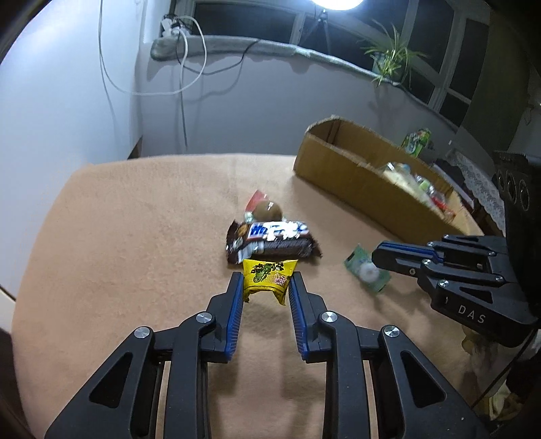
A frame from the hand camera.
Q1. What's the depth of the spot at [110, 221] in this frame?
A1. 17 cm

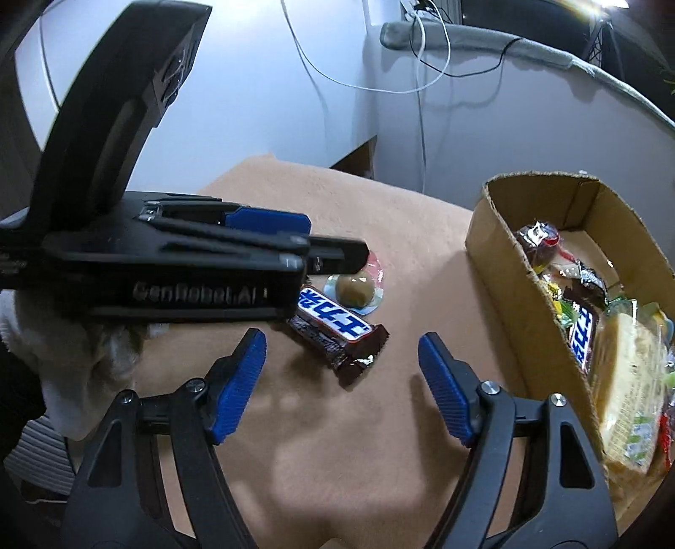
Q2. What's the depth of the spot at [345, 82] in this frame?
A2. 46 cm

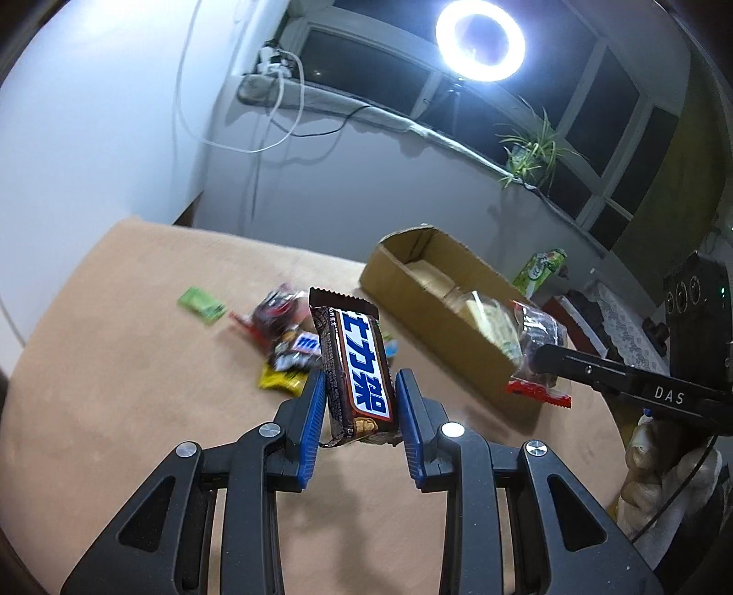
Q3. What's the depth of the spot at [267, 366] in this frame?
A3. 21 cm

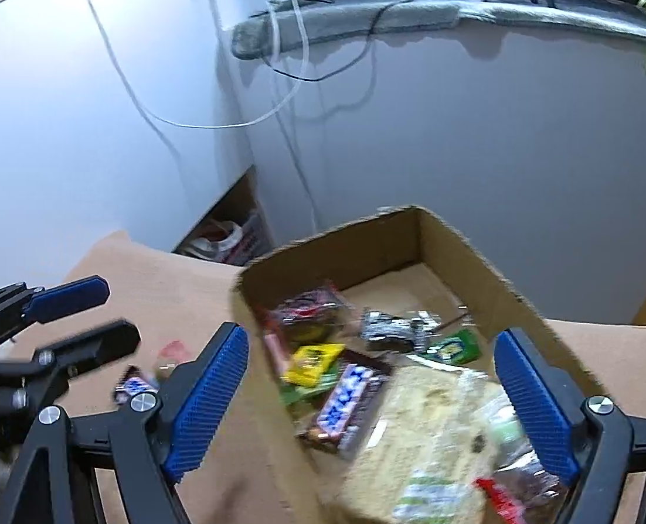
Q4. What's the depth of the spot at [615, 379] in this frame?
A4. 19 cm

